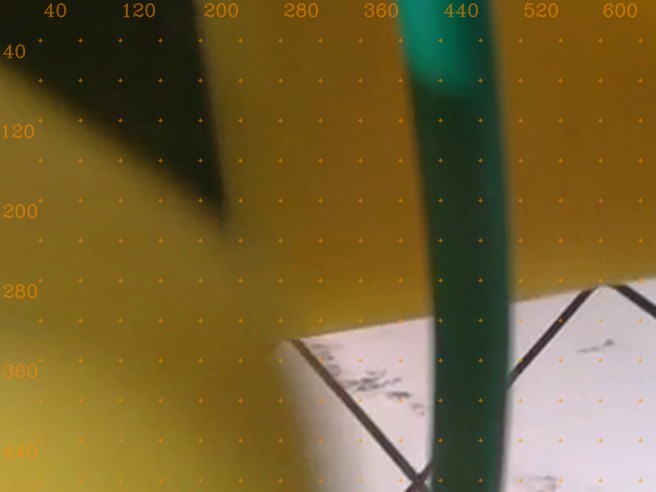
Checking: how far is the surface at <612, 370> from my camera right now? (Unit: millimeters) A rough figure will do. 291
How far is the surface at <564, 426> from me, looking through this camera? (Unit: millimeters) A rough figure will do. 292
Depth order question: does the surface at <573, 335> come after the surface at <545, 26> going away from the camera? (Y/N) Y.
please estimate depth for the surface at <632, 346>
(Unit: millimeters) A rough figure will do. 291
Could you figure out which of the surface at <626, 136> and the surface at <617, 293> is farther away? surface at <617, 293>
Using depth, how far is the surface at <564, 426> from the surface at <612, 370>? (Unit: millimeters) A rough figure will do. 25
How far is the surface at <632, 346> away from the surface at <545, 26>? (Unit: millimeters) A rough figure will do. 257
